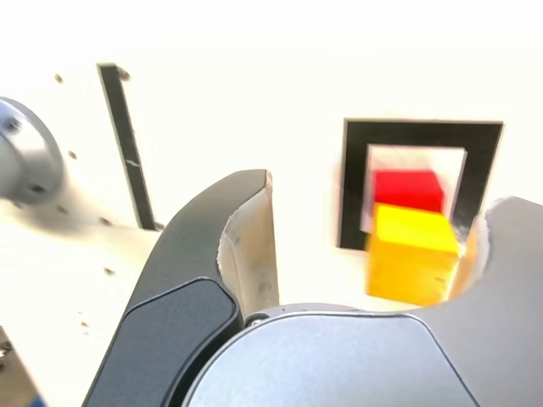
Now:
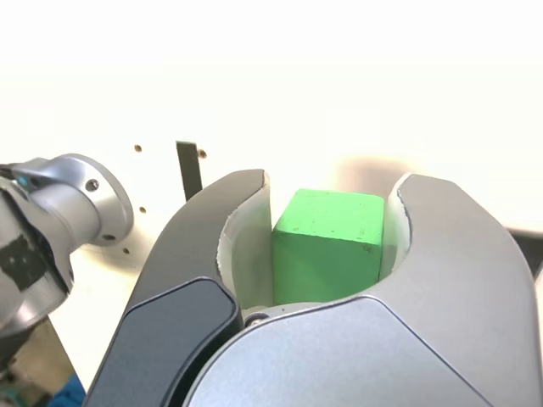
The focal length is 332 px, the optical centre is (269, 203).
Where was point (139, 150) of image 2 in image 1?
[60, 81]
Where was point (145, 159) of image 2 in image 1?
[68, 92]
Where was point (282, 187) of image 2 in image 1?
[213, 106]
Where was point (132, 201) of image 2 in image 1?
[60, 145]
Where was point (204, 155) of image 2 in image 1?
[127, 77]
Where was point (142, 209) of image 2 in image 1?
[71, 154]
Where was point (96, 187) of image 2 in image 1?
[17, 130]
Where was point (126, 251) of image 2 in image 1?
[61, 209]
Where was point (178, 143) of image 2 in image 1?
[100, 67]
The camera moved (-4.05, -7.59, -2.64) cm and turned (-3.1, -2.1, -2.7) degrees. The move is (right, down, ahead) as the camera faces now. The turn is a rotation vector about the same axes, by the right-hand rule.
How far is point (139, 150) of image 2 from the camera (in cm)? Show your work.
Match in image 1: (60, 81)
Lens distortion: small
With the camera's turn undone = (60, 81) rotated by (3.1, 2.1, 2.7) degrees = (79, 54)
Parallax in y = 54 - 150 = -96 px
Pixels from centre = 54 - 203 = -149 px
Depth = (focal length * move down - pixels from centre * move ahead) / parallax = (332 * (-7.59) - (-149) * (-2.64)) / (-96) = (-2519.88 - 393.36) / (-96) = -2913.24 / (-96) = 30.3 cm
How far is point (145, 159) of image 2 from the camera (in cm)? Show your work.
Match in image 1: (68, 92)
Lens distortion: small
With the camera's turn undone = (68, 92) rotated by (3.1, 2.1, 2.7) degrees = (86, 65)
Parallax in y = 65 - 159 = -94 px
Pixels from centre = 65 - 203 = -138 px
Depth = (focal length * move down - pixels from centre * move ahead) / parallax = (332 * (-7.59) - (-138) * (-2.64)) / (-94) = (-2519.88 - 364.32) / (-94) = -2884.2 / (-94) = 30.7 cm
